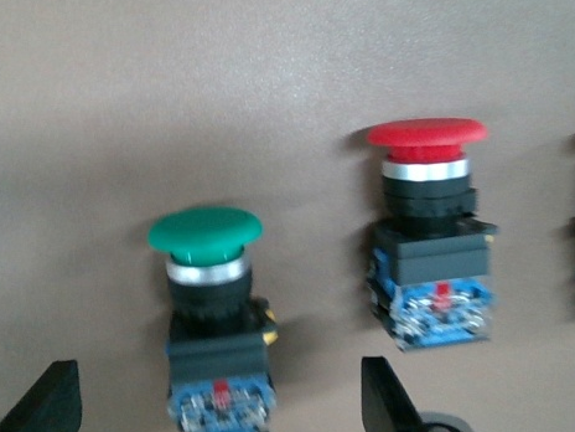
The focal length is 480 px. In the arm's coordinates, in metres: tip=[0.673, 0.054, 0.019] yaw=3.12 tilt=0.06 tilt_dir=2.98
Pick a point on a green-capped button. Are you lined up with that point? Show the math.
Green-capped button: pixel (206, 320)
Going straight down, the gripper lands at: (220, 366)
Offset right in the picture ≈ -0.004 m
Offset up in the picture ≈ 0.017 m
Picture right, in the arm's axes = (cos(yaw), sin(yaw)) = (cos(3.12), sin(3.12)) = (-1.000, 0.022)
Picture up, in the arm's axes = (-sin(yaw), cos(yaw)) = (-0.022, -1.000)
Move = offset right × picture right + offset up × picture up = -0.004 × (-1.000, 0.022) + 0.017 × (-0.022, -1.000) = (0.004, -0.017) m
Target = tip + move = (0.673, 0.054) + (0.004, -0.017) = (0.677, 0.037) m
Distance to move = √(0.004² + (-0.017)²) = 0.017 m
Lined up (within 0.02 m)? 0.017 < 0.02, so yes
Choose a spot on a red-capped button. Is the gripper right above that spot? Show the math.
Red-capped button: pixel (429, 227)
Going straight down, the gripper lands at: (220, 366)
Offset right in the picture ≈ 0.071 m
Offset up in the picture ≈ 0.047 m
Picture right, in the arm's axes = (cos(yaw), sin(yaw)) = (cos(3.12), sin(3.12)) = (-1.000, 0.022)
Picture up, in the arm's axes = (-sin(yaw), cos(yaw)) = (-0.022, -1.000)
Move = offset right × picture right + offset up × picture up = 0.071 × (-1.000, 0.022) + 0.047 × (-0.022, -1.000) = (-0.072, -0.045) m
Target = tip + move = (0.673, 0.054) + (-0.072, -0.045) = (0.601, 0.009) m
Distance to move = √((-0.072)² + (-0.045)²) = 0.085 m
Lined up (within 0.02 m)? 0.085 ≥ 0.02, so no
